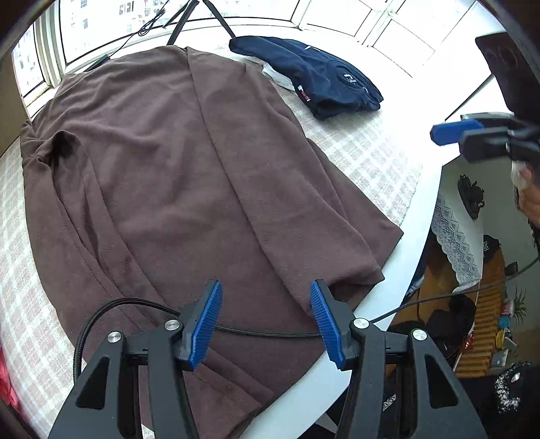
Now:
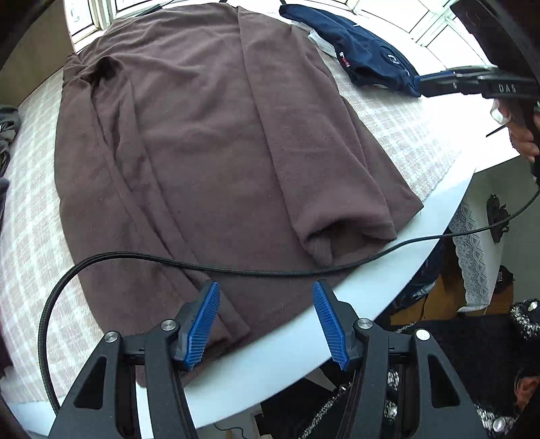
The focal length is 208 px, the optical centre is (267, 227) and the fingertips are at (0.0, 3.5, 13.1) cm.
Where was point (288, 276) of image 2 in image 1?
[293, 338]
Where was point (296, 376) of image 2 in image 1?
[310, 422]
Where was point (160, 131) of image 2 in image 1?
[137, 223]
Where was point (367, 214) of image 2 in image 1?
[356, 269]
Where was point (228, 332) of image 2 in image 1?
[257, 401]
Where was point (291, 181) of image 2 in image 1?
[280, 255]
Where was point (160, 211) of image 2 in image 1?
[162, 312]
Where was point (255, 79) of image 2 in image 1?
[221, 141]
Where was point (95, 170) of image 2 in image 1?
[84, 280]
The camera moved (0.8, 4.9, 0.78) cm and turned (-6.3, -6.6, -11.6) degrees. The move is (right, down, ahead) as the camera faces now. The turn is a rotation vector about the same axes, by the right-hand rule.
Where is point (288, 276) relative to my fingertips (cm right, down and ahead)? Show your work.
In image 1: (293, 338)
Lens distortion: too large to triangulate
Depth by eye ≈ 16.9 cm
Right of the camera = (x - centre x) * depth / focal length = (288 - 267) * 16.9 / 208 = 1.7 cm
Down from the camera = (y - centre y) * depth / focal length = (276 - 227) * 16.9 / 208 = 4.0 cm
From the fingertips = (right, down, depth) - fingertips = (1.7, 4.0, 16.9) - (0.0, 3.5, 13.1) = (1.7, 0.5, 3.8) cm
Is that point where the fingertips would close? no
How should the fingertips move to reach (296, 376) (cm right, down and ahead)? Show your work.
In image 1: (310, 422)
Lens distortion: too large to triangulate
Depth by eye ≈ 15.1 cm
Right of the camera ≈ 2.6 cm
Down from the camera ≈ 13.5 cm
From the fingertips = (right, down, depth) - fingertips = (2.6, 13.5, 15.1) - (0.0, 3.5, 13.1) = (2.6, 10.0, 2.0) cm
Is that point where the fingertips would close? no
